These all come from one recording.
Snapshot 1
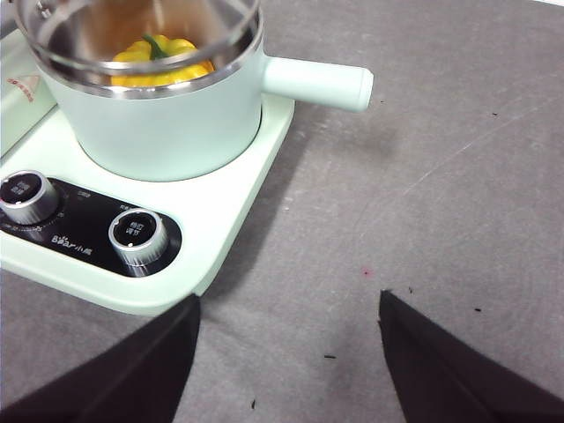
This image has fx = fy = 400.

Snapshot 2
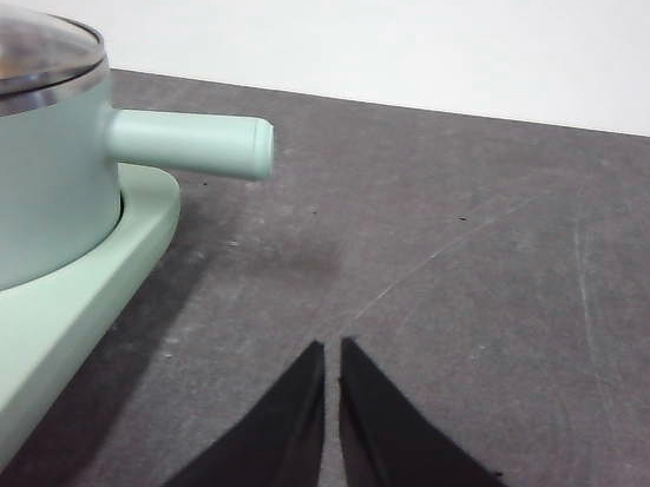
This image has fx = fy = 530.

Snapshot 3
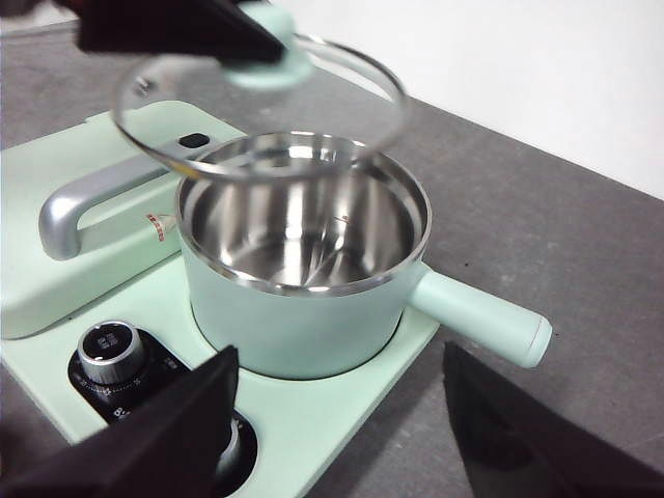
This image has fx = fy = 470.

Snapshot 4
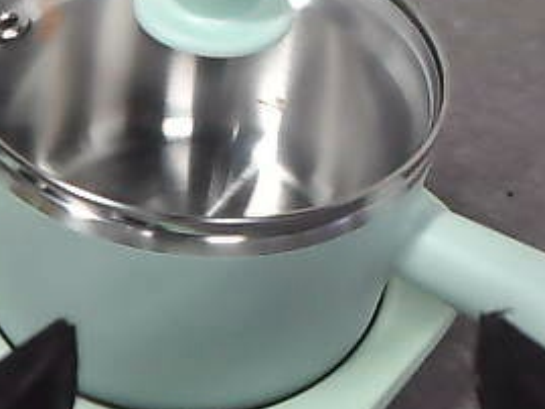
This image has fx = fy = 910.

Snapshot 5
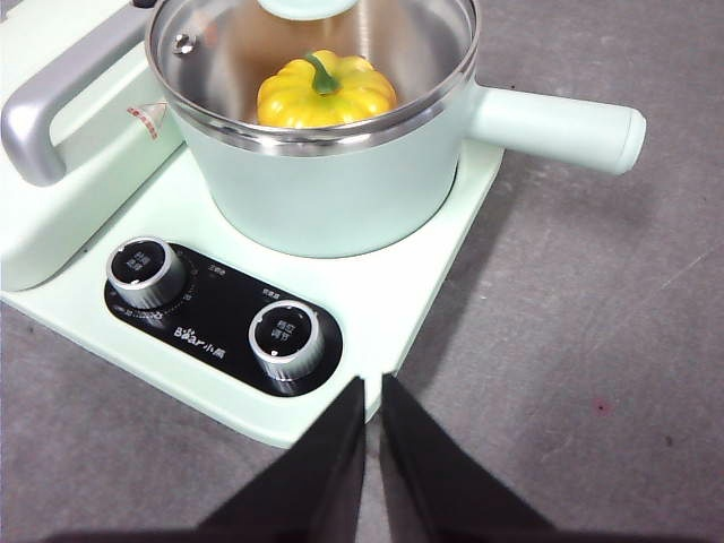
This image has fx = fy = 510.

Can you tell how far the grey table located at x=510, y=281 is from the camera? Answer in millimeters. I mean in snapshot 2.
389mm
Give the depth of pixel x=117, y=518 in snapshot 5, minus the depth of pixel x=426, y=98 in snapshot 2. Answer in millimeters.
-448mm
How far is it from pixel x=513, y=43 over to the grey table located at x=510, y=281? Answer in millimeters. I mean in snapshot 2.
404mm
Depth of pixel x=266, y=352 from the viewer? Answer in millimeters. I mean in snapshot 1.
291mm
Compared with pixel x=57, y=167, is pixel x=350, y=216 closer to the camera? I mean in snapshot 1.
nope
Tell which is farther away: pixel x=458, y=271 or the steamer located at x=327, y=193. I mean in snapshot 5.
pixel x=458, y=271
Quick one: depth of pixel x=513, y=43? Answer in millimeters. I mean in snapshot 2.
662mm
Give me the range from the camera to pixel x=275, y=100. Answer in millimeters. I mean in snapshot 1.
365mm
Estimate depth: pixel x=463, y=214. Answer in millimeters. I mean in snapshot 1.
375mm
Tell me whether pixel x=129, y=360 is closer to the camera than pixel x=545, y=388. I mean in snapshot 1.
yep
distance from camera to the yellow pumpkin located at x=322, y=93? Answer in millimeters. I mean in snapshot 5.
275mm
